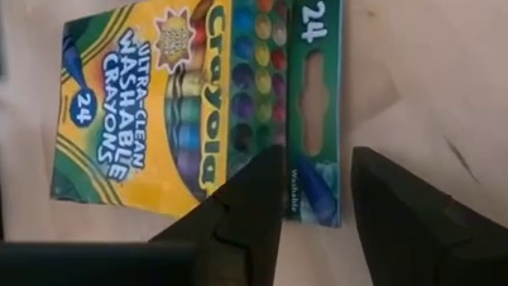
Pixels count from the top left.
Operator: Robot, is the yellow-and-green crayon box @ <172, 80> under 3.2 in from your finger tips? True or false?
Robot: true
